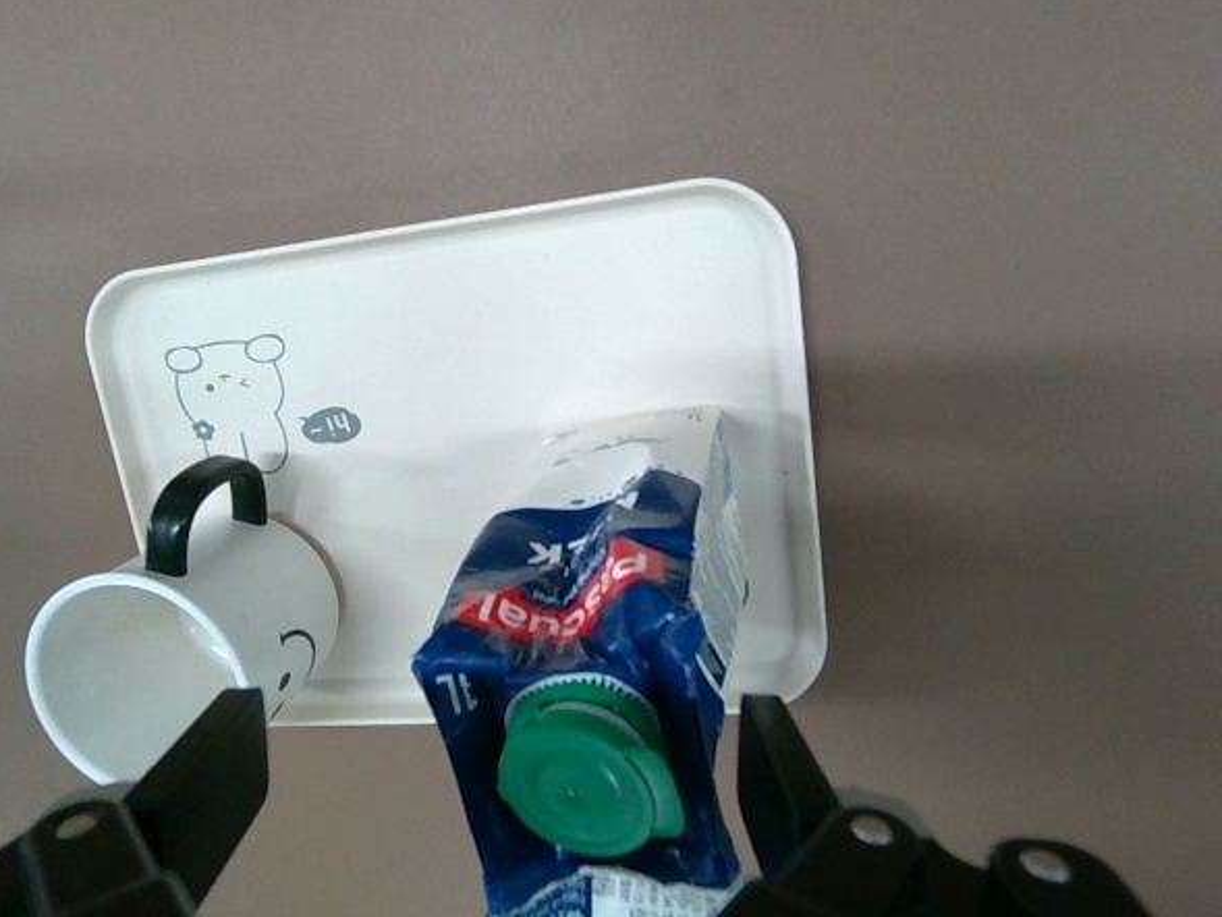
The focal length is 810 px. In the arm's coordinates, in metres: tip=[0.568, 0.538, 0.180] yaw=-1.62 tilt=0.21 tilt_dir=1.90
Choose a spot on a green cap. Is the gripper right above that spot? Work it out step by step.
Green cap: pixel (590, 762)
Where the gripper would land: (510, 714)
Offset right in the picture ~ 0.019 m
Offset up in the picture ~ 0.003 m
Picture right, in the arm's axes = (cos(yaw), sin(yaw)) = (cos(-1.62), sin(-1.62)) = (-0.049, -0.999)
Picture up, in the arm's axes = (-sin(yaw), cos(yaw)) = (0.999, -0.049)
Move = offset right * picture right + offset up * picture up = 0.019 * (-0.049, -0.999) + 0.003 * (0.999, -0.049) = (0.002, -0.019) m
Target = tip + move = (0.568, 0.538) + (0.002, -0.019) = (0.570, 0.519) m
Distance to move = sqrt(0.002**2 + (-0.019)**2) = 0.019 m
Lined up (within 0.02 m)? 0.019 < 0.02, so yes
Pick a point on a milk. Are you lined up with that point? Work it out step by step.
Milk: pixel (590, 608)
Where the gripper would land: (510, 714)
Offset right in the picture ~ 0.015 m
Offset up in the picture ~ 0.021 m
Picture right, in the arm's axes = (cos(yaw), sin(yaw)) = (cos(-1.62), sin(-1.62)) = (-0.049, -0.999)
Picture up, in the arm's axes = (-sin(yaw), cos(yaw)) = (0.999, -0.049)
Move = offset right * picture right + offset up * picture up = 0.015 * (-0.049, -0.999) + 0.021 * (0.999, -0.049) = (0.020, -0.016) m
Target = tip + move = (0.568, 0.538) + (0.020, -0.016) = (0.588, 0.522) m
Distance to move = sqrt(0.020**2 + (-0.016)**2) = 0.026 m
Lined up (within 0.02 m)? 0.026 >= 0.02, so no
